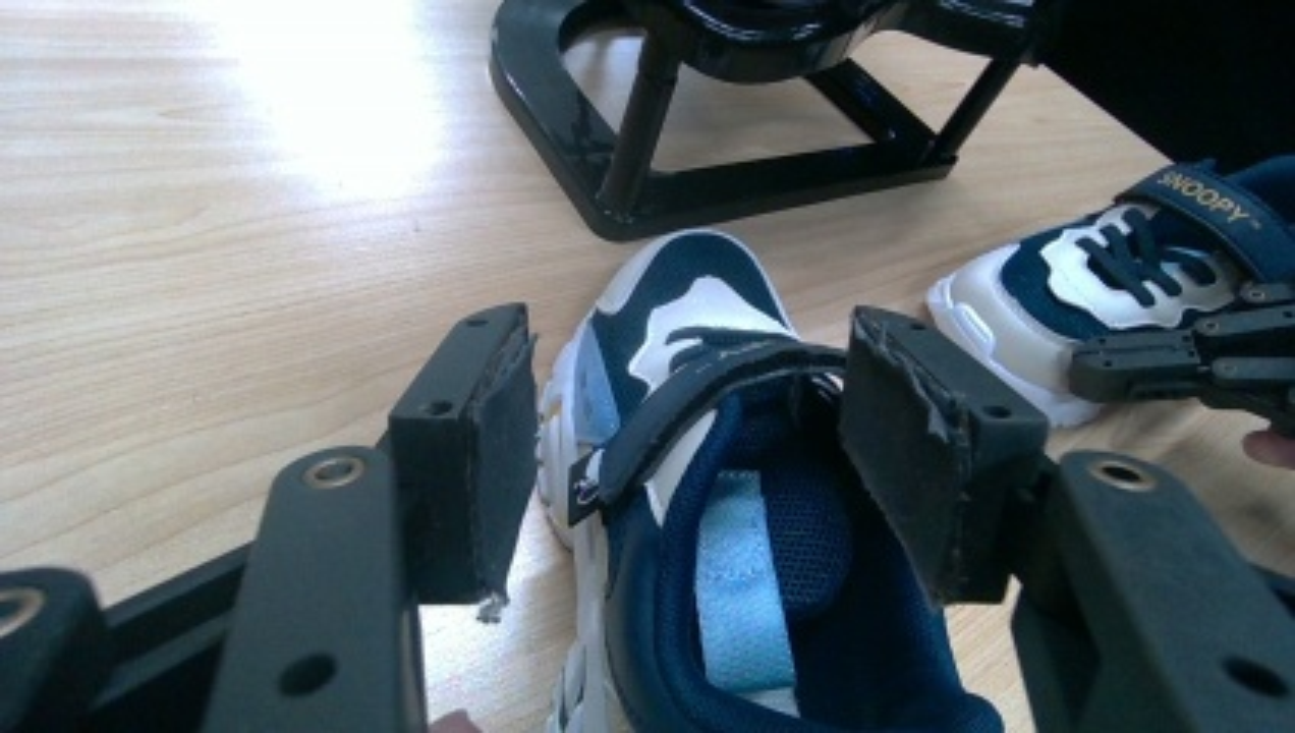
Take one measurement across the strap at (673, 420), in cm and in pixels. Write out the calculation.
Actual span ~ 6.8 cm
Edge pixels: (568, 482), (803, 345)
Span in the image = sqrt((803 - 568)**2 + (482 - 345)**2) = 272 px
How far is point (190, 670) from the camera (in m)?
0.062
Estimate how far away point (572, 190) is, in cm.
30.7
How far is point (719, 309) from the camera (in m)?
0.216
